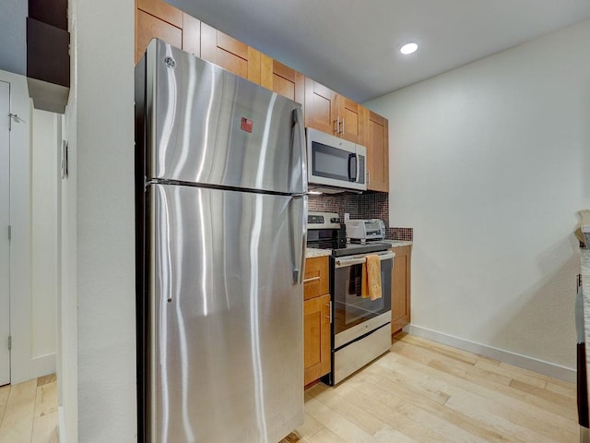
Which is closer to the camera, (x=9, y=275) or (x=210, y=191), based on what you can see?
(x=210, y=191)

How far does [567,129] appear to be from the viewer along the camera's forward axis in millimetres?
1987

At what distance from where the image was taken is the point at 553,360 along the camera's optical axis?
202 cm

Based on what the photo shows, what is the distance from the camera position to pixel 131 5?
0.83m

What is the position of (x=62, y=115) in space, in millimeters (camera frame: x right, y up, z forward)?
(-1176, 533, 1408)

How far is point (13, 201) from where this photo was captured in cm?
209

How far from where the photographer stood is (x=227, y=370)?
1152mm

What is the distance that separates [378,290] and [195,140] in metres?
1.70

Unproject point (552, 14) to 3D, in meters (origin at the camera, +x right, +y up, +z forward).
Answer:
(1.70, 1.36, 1.84)

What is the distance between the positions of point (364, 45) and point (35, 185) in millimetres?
2782

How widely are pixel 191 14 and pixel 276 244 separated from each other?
166cm

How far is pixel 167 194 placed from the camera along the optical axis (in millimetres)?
973

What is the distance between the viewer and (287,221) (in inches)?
54.0

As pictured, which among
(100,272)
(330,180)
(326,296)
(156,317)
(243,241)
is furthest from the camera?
(330,180)

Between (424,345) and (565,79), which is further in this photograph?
(424,345)

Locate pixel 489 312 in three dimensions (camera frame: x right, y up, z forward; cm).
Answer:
(161, -75, 231)

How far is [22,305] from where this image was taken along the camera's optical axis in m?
2.11

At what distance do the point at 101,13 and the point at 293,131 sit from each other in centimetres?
83

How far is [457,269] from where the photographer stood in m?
2.50

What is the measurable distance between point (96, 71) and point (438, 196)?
264 cm

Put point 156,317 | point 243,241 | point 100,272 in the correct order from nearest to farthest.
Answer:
point 100,272, point 156,317, point 243,241

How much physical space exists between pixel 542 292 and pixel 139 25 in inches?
120
